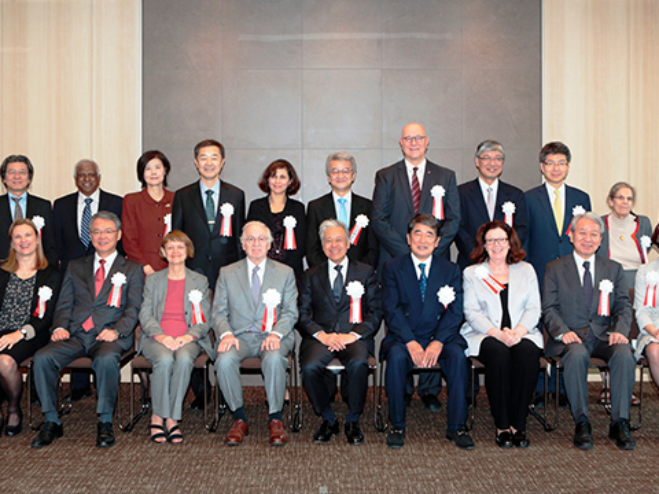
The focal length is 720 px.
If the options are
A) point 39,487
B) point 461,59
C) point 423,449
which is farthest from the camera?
point 461,59

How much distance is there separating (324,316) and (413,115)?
92.4 inches

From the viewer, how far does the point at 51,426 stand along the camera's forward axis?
434 centimetres

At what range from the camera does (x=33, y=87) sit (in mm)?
6327

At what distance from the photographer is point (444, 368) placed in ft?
14.4

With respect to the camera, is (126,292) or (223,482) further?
(126,292)

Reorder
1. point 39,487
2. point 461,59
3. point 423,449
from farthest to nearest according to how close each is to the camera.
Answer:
point 461,59, point 423,449, point 39,487

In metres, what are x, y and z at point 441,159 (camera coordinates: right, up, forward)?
(0.97, 0.75, 6.25)

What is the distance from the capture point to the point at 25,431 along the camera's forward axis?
4.55 meters

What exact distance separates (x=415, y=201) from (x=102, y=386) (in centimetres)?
242

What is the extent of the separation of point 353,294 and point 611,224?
2.11m

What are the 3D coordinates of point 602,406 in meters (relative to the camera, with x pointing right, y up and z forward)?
(1.99, -1.17, 5.25)

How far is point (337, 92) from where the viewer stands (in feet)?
20.5

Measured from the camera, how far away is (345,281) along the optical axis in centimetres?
466

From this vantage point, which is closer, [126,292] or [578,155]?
[126,292]

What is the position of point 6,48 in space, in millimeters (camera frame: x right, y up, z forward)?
(-2806, 1723, 6340)

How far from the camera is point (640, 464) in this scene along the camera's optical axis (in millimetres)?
3819

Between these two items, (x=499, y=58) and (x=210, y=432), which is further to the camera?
(x=499, y=58)

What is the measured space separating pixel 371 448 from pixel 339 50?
139 inches

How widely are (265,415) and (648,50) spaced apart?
452 cm

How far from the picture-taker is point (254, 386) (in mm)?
6103

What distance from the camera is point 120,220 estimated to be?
5178 millimetres

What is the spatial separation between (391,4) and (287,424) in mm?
3666
